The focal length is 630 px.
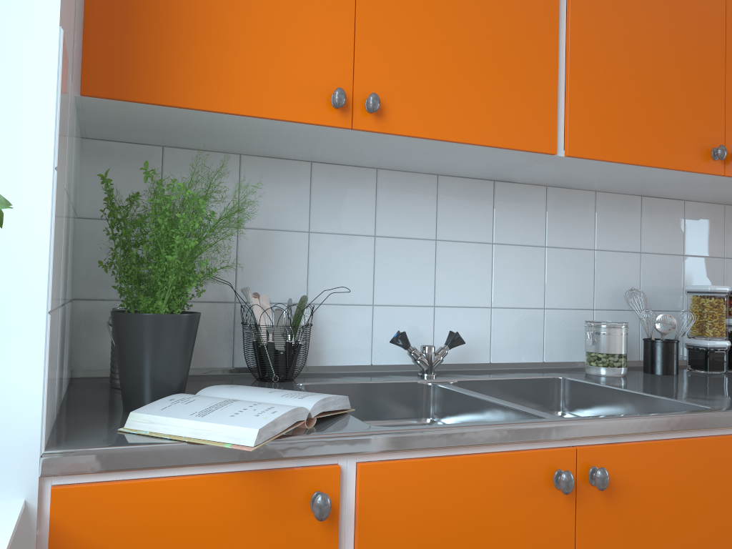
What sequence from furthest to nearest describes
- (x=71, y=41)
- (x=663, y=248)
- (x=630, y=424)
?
1. (x=663, y=248)
2. (x=630, y=424)
3. (x=71, y=41)

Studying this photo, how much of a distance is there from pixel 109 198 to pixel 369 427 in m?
0.59

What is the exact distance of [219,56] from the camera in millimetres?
1212

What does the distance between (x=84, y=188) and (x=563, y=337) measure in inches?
55.3

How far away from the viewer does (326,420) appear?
1043 millimetres

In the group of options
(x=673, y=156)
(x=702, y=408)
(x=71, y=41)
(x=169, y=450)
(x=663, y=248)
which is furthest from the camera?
(x=663, y=248)

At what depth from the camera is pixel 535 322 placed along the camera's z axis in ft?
6.21

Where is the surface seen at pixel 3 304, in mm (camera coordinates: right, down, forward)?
(-432, 47, 797)

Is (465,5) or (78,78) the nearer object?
(78,78)

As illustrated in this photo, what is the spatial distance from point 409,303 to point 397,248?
0.51 feet

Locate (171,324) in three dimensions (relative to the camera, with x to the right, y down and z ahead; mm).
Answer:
(-291, 94, 1049)

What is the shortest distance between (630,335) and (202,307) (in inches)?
53.2

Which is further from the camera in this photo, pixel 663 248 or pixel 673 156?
pixel 663 248

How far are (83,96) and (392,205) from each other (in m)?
0.85

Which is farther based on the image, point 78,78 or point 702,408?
point 702,408

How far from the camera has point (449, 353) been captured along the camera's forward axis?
179 centimetres

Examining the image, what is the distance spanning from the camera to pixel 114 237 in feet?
3.61

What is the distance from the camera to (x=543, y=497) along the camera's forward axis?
1.08 m

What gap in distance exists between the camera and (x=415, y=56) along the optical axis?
4.47 feet

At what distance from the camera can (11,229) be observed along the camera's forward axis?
80cm

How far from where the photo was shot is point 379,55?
1333mm

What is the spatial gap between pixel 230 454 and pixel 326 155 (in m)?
0.88

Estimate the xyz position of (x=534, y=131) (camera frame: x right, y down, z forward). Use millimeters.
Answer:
(435, -316, 1470)
